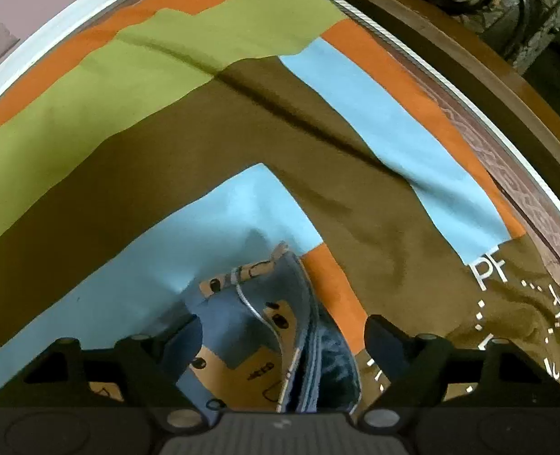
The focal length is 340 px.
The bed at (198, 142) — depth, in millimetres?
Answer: I'd estimate 197mm.
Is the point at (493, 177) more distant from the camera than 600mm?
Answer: no
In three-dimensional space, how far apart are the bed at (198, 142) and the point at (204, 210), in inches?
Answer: About 1.7in.
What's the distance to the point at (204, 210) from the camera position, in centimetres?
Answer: Close to 18.9cm.
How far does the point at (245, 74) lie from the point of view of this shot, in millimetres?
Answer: 194mm.
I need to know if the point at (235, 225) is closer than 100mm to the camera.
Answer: no
